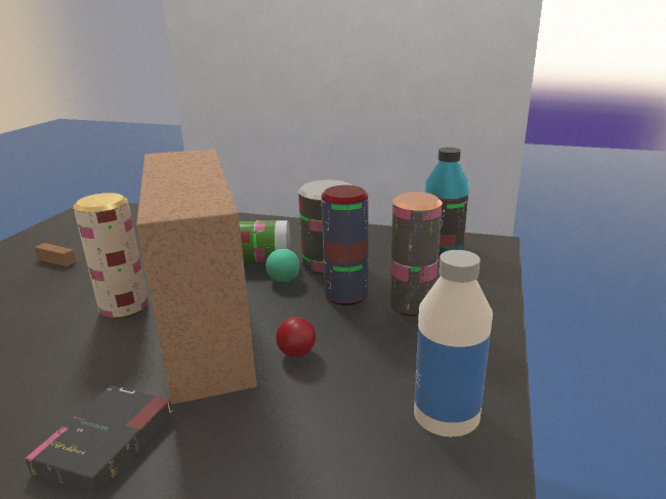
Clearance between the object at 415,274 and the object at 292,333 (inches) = 4.4
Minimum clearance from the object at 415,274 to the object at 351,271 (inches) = 1.2
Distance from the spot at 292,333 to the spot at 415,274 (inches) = 6.0
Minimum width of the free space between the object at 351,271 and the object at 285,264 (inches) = 1.7
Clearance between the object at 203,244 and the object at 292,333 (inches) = 1.1
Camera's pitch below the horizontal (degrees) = 24
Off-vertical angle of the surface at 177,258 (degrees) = 0
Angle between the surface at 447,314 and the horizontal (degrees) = 62
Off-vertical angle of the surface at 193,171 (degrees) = 90
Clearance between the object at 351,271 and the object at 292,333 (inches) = 3.2
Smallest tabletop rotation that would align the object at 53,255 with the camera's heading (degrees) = 63
